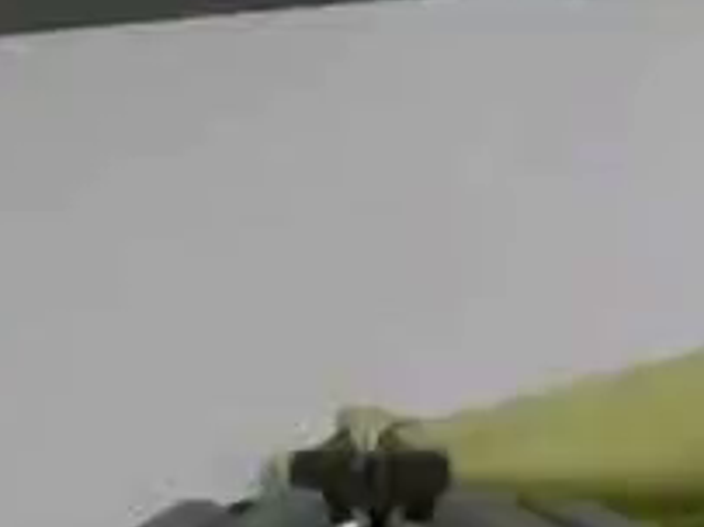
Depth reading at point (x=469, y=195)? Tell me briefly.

Roughly 39.7 cm from the viewpoint.

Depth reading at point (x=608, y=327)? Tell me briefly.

It's about 32.7 cm away.

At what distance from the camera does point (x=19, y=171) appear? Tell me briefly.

41.2 cm, roughly.

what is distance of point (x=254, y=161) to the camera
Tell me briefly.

Approximately 41.8 cm.

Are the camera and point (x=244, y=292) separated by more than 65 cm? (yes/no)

no

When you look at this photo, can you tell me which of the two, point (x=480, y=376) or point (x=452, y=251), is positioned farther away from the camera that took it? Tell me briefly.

It's point (x=452, y=251).

